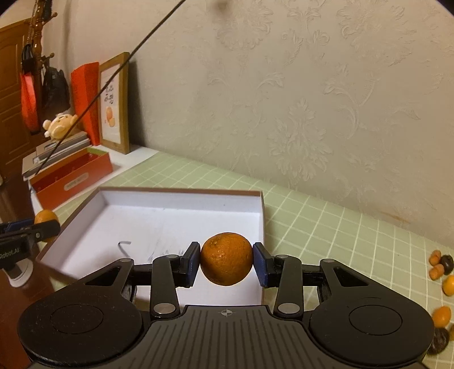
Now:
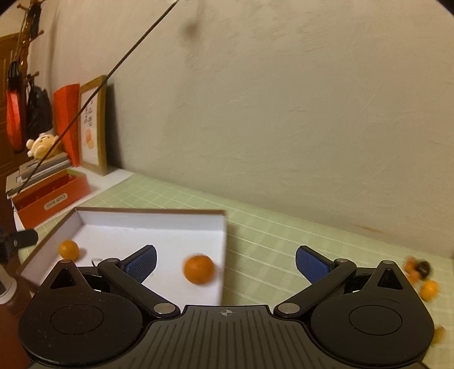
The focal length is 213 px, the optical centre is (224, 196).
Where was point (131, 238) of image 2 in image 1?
[160, 218]
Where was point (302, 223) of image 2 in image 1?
[335, 208]
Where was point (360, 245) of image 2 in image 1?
[390, 234]
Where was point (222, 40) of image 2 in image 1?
[256, 17]
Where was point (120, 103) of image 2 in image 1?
[144, 80]
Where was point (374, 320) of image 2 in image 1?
on the gripper
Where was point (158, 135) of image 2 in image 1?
[186, 112]
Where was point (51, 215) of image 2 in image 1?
[71, 196]
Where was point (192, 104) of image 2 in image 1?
[223, 81]
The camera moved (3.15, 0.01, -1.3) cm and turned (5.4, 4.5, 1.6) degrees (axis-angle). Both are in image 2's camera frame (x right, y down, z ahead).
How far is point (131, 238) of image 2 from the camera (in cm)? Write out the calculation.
Match in image 1: (160, 218)
Lens distortion: too large to triangulate
Estimated depth ≈ 35.8 cm
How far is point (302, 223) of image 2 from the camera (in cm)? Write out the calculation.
Match in image 1: (335, 208)
Lens distortion: too large to triangulate
Estimated depth ≈ 38.6 cm
